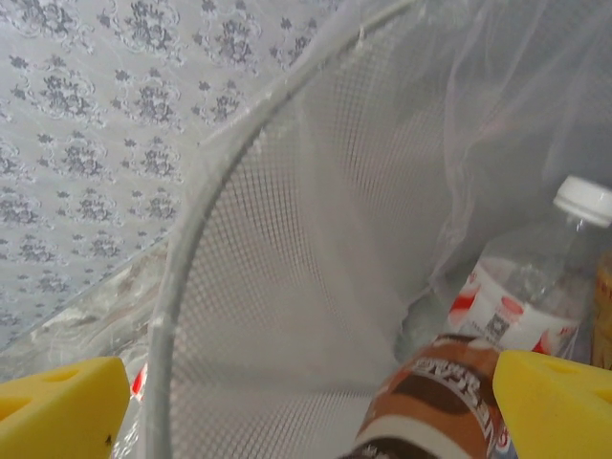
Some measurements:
My fingers vs the bottle near 523,298: how far apart, left to right? Answer in meters. -> Approximately 0.128 m right.
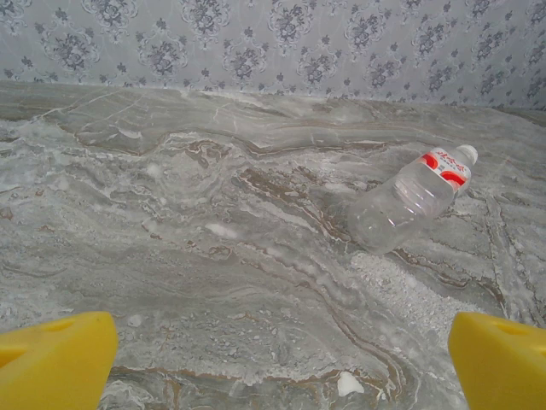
My fingers vs the bottle: how far apart, left to right? Answer in meters. -> Approximately 0.106 m right.
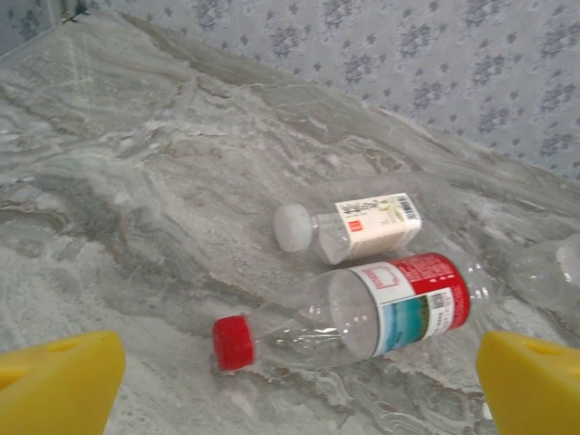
My fingers vs the red cap: how far apart, left to right? Answer in meters. -> Approximately 0.040 m left.
